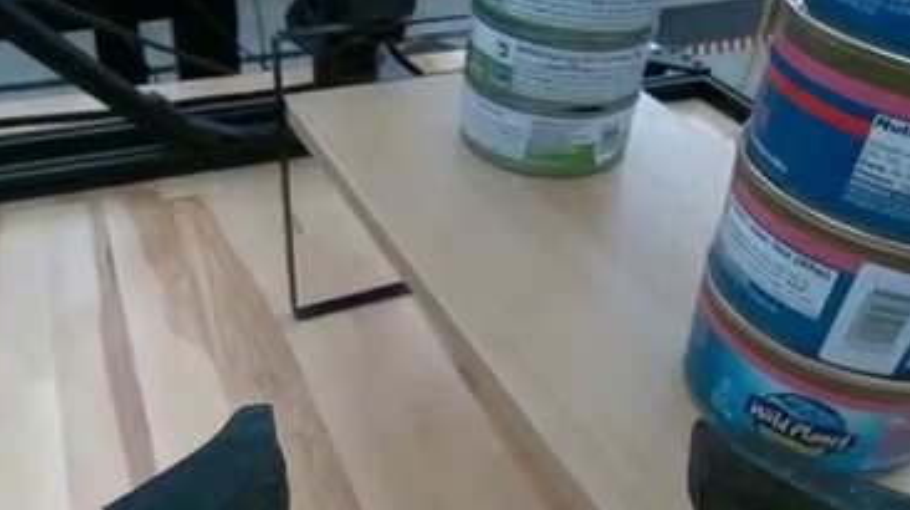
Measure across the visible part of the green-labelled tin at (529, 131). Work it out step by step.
True span ≈ 7.8 cm
Endpoints: (460, 125), (626, 140)
Apparent span = √((626 - 460)² + (140 - 125)²) = 167 px
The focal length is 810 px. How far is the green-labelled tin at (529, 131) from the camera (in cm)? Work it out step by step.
Depth = focal length × true span / apparent span = 810 × 7.8 / 167 = 37.8 cm
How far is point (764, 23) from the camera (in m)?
3.567
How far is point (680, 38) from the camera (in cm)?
339.8
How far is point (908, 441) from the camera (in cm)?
22.8
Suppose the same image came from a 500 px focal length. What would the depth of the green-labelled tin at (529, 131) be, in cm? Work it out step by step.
Depth = focal length × true span / apparent span = 500 × 7.8 / 167 = 23.4 cm
